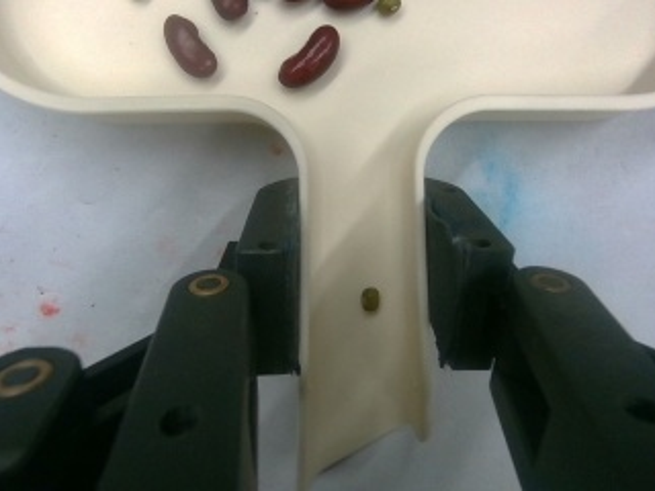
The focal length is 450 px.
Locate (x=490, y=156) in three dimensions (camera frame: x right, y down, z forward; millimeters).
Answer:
(40, -22, 109)

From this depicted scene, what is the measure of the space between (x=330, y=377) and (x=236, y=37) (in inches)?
3.23

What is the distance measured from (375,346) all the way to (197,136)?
6.6cm

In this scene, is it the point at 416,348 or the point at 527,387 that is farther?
the point at 416,348

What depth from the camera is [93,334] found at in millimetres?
111

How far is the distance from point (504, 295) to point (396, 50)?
0.214 ft

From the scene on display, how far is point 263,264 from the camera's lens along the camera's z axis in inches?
2.91

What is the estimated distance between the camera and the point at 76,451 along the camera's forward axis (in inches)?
2.11

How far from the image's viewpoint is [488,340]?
0.258 ft

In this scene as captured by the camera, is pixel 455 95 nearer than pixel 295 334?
No

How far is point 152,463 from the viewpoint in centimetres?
4.4

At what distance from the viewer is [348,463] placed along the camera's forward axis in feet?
0.33

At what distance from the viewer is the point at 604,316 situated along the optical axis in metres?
0.06

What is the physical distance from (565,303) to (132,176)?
0.10 m

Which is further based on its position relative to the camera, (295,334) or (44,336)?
(44,336)

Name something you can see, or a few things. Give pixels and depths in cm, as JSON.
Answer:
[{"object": "cream handle", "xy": [361, 307], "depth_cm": 10.2}]

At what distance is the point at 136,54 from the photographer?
10.5 cm

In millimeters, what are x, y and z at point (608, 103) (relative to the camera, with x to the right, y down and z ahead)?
(56, -28, 87)
